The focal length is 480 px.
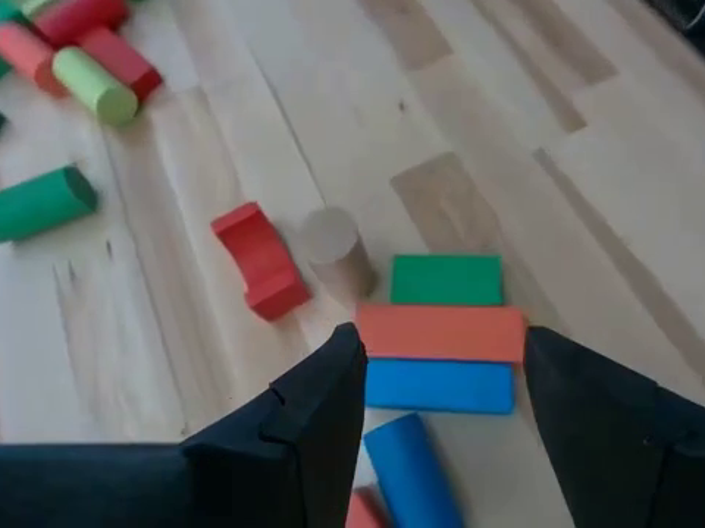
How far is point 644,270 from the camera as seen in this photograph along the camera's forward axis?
255 mm

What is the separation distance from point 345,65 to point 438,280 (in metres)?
0.189

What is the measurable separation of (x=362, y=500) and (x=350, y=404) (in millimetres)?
152

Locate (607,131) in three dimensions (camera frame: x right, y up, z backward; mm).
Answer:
(166, 87, -294)

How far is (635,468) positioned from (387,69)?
0.332 meters

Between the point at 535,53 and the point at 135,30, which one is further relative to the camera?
the point at 135,30

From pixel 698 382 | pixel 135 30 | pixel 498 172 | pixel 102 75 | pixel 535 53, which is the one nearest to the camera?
pixel 698 382

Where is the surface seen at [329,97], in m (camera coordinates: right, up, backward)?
(-0.015, 0.119, -0.344)

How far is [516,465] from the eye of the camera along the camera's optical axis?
23.0 centimetres

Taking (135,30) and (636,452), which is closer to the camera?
(636,452)

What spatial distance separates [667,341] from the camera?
238 mm

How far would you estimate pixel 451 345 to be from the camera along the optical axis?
0.803 feet

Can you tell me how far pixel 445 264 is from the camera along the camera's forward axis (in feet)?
0.864

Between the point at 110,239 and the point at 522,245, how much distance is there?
26.3 centimetres

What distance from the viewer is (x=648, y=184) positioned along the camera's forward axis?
275 millimetres

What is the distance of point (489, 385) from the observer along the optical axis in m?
0.233

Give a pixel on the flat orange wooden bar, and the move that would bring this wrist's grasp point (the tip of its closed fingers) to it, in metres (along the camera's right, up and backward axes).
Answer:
(439,330), offset (0.025, -0.015, -0.141)

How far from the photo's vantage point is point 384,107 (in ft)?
1.089
